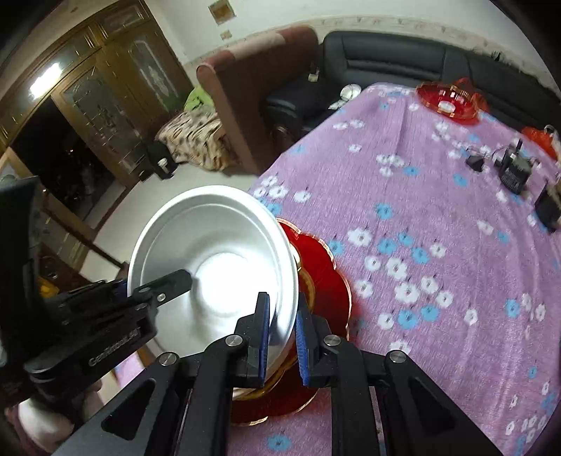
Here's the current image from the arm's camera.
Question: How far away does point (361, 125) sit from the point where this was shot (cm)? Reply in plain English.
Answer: The camera sees point (361, 125) at a depth of 34.1 centimeters.

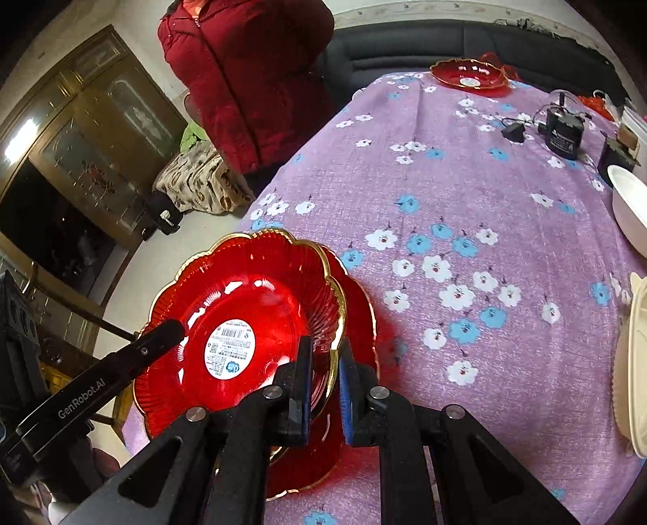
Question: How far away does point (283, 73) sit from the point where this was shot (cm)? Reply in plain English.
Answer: The camera sees point (283, 73) at a depth of 46.7 centimeters.

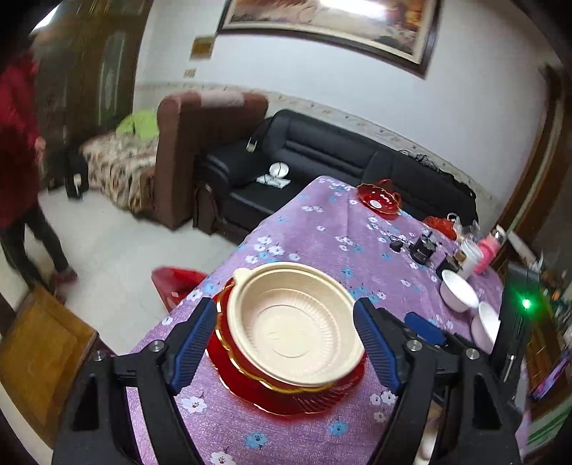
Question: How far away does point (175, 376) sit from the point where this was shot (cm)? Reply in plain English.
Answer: The camera sees point (175, 376) at a depth of 6.3 centimeters.

